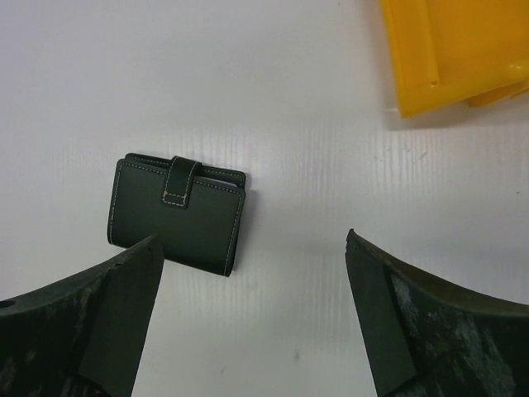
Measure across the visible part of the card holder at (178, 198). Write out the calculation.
True size ~ 10.3 cm
Opposite edges: (113, 194), (239, 225)
Apparent size = sqrt((239 - 113)**2 + (225 - 194)**2) = 130 px
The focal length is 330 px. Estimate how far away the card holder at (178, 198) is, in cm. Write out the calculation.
Depth = focal length * true size / apparent size = 330 * 10.3 / 130 = 26.1 cm
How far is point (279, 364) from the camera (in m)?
0.252
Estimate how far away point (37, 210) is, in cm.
29.3
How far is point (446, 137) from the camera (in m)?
0.226
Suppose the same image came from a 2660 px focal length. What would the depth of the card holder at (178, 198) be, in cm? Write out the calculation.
Depth = focal length * true size / apparent size = 2660 * 10.3 / 130 = 210.8 cm
